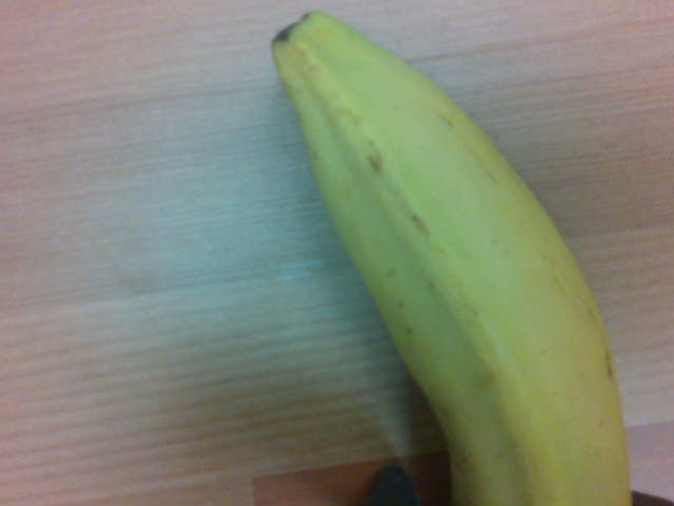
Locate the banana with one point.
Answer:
(455,296)

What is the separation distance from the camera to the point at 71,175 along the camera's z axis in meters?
0.121

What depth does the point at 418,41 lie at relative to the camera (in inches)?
4.88

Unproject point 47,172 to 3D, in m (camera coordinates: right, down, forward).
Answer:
(-0.054, -0.015, 0.120)

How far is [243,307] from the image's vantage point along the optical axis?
0.124m

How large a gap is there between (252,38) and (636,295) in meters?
0.089

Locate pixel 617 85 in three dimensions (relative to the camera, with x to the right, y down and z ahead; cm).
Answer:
(5.5, -3.3, 12.6)

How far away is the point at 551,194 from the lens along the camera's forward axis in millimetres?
126

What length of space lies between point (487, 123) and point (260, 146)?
44 millimetres

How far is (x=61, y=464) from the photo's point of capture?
0.123 m

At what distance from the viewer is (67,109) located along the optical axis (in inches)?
4.73

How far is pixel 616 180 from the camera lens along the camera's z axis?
0.126 m

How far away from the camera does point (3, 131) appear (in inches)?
4.72

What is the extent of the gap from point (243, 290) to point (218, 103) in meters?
0.036

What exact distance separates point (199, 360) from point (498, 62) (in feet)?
0.267
